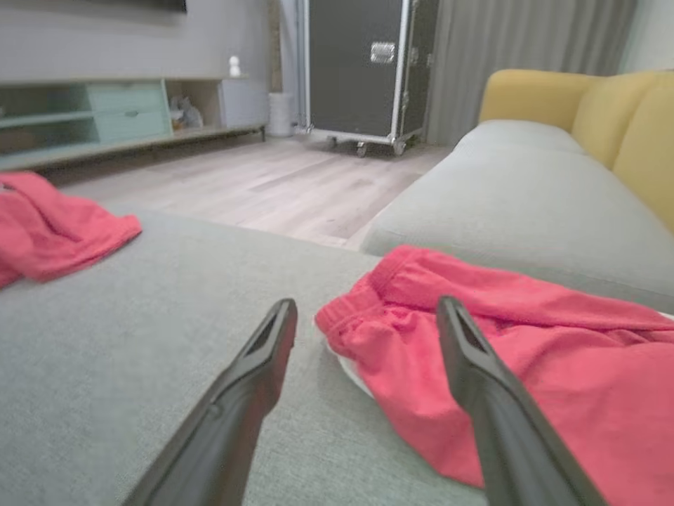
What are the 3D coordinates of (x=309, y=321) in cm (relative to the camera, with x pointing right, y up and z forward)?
(-2.2, -5.4, 27.3)

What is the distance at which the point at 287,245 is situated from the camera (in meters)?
0.424

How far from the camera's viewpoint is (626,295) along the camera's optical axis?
439 mm

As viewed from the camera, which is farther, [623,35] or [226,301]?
[623,35]

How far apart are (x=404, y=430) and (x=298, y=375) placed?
0.081 meters

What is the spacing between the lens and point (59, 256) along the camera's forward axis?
0.346 meters

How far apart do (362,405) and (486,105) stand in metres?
2.735

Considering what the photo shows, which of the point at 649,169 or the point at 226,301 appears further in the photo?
the point at 649,169

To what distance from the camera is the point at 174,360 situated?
0.235m

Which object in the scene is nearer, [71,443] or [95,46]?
[71,443]

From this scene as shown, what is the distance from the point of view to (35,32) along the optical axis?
183.1 cm

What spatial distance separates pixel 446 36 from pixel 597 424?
366.5cm

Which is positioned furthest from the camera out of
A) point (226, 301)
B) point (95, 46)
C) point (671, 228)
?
point (95, 46)

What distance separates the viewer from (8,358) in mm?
240

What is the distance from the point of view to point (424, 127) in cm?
340.2

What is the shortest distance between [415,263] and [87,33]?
259.1 centimetres

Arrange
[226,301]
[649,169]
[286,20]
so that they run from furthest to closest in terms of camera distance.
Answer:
[286,20]
[649,169]
[226,301]

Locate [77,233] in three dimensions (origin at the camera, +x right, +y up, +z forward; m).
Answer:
(-0.279, 0.020, 0.389)

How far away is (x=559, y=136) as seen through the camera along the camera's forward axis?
1.753 meters

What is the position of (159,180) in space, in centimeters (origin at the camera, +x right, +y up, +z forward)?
(-95.4, 38.5, 196.4)

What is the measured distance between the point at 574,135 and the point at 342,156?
1526mm

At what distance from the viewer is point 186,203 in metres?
1.647

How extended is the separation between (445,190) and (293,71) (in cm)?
345.8
